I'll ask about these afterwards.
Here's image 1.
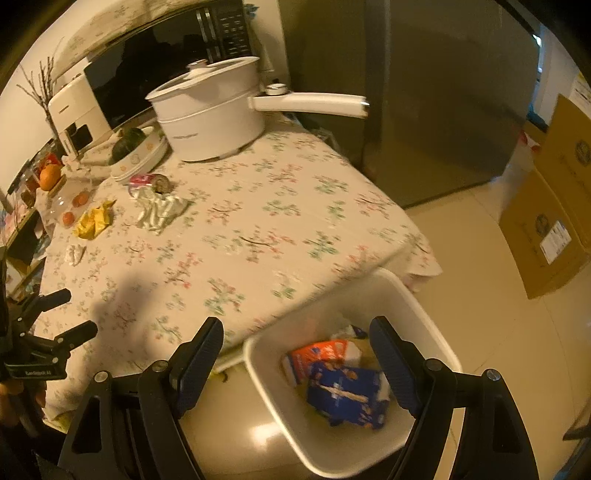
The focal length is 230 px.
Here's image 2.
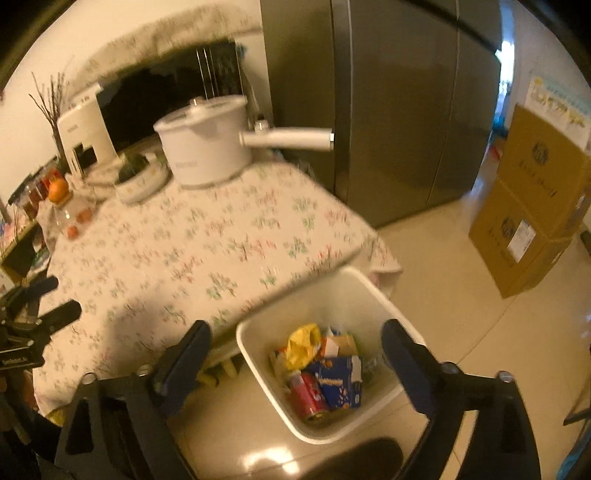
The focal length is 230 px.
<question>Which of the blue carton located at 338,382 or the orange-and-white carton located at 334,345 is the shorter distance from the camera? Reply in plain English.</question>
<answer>The nearer to the camera, of the blue carton located at 338,382 and the orange-and-white carton located at 334,345, is the blue carton.</answer>
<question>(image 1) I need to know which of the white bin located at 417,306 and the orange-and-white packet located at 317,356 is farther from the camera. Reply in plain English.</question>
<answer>Out of the white bin located at 417,306 and the orange-and-white packet located at 317,356, the one further from the camera is the orange-and-white packet.</answer>
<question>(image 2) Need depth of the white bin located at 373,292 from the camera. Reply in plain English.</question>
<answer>The depth of the white bin located at 373,292 is 346 mm.</answer>
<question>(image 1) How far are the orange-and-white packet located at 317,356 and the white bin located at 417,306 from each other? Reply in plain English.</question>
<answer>The direct distance between the orange-and-white packet located at 317,356 and the white bin located at 417,306 works out to 235 mm.</answer>
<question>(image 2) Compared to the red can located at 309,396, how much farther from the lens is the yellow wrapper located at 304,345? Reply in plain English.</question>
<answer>Seen from the camera, the yellow wrapper located at 304,345 lies further off than the red can located at 309,396 by about 76 mm.</answer>
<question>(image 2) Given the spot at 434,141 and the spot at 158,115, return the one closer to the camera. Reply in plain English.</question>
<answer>Between the spot at 434,141 and the spot at 158,115, the one closer to the camera is the spot at 158,115.</answer>
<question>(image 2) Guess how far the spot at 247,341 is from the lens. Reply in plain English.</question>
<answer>The distance from the camera to the spot at 247,341 is 328 mm.</answer>
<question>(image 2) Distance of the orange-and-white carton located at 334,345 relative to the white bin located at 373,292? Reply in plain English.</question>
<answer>Taking depth into account, the white bin located at 373,292 and the orange-and-white carton located at 334,345 are 162 mm apart.</answer>
